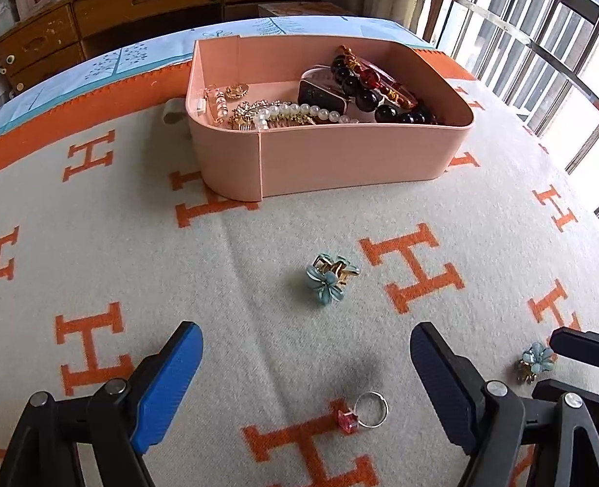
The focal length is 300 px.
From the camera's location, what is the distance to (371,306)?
0.138 m

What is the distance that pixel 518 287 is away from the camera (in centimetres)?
14.8

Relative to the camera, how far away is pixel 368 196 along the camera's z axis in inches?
6.79

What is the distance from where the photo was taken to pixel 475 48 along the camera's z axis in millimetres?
608

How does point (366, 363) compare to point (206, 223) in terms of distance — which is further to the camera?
point (206, 223)

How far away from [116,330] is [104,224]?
67mm

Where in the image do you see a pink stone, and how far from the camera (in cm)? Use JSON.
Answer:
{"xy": [366, 412], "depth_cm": 11.3}

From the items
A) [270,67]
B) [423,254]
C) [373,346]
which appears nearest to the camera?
[373,346]

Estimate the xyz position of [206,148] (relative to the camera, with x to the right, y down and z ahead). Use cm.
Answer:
(-4.6, -4.7, 13.7)

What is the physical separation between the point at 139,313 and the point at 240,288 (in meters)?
0.052

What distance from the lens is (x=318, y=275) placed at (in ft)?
0.437

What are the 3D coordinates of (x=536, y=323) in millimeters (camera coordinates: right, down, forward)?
(146, 49, 136)

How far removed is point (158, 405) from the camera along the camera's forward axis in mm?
70

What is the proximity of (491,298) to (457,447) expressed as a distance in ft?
0.276

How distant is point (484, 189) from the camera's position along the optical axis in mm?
187

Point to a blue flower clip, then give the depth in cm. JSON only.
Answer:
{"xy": [329, 279], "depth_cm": 13.1}

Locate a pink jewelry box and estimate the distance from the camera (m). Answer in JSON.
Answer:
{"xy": [353, 155], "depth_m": 0.152}

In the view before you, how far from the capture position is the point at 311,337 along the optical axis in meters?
0.129

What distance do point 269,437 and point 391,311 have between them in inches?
3.19
